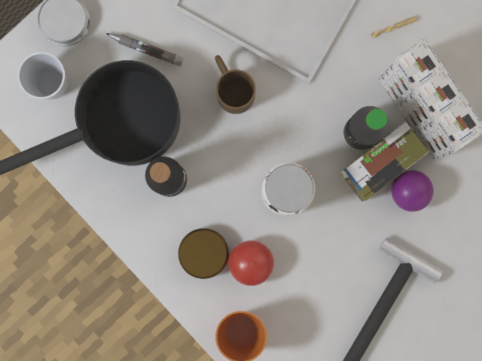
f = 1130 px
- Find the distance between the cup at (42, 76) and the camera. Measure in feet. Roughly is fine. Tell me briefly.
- The cup at (42, 76) sits about 6 feet away.
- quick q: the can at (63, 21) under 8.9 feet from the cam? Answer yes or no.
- yes
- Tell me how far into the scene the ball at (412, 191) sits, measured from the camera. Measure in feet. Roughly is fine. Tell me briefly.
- 6 feet from the camera.
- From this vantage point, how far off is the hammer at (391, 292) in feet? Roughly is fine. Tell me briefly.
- Somewhere near 6 feet.
